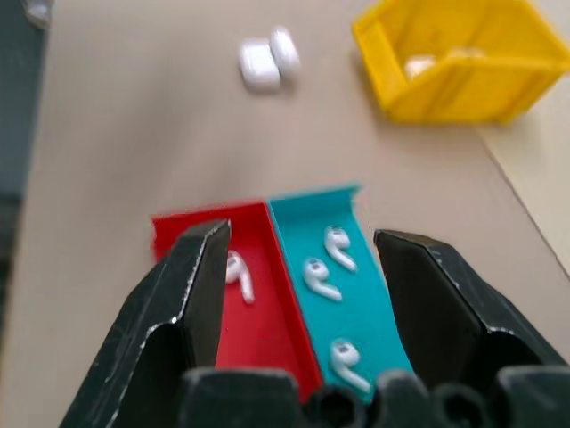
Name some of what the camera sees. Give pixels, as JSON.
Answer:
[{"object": "blue tray", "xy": [353, 313]}]

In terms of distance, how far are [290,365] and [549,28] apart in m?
0.381

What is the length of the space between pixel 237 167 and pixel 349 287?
128mm

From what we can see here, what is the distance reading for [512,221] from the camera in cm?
31.0

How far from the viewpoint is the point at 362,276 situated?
25.4 cm

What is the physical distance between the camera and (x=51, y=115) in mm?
282

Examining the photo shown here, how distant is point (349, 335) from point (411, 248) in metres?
0.165

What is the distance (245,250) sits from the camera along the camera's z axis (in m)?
0.245

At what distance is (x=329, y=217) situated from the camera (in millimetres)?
273

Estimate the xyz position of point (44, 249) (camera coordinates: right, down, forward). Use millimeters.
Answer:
(-150, 24, 223)

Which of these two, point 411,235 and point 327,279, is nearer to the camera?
point 411,235

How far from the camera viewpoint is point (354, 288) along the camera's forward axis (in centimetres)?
24.7

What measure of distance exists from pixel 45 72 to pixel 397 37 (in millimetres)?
336

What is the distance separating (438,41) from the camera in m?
0.371

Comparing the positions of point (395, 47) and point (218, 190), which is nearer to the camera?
point (218, 190)

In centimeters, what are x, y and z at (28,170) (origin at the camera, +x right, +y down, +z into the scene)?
(-18.1, -3.0, 25.1)

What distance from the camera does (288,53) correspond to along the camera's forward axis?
1.079 ft

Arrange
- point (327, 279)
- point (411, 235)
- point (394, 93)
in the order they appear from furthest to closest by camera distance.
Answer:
point (394, 93), point (327, 279), point (411, 235)
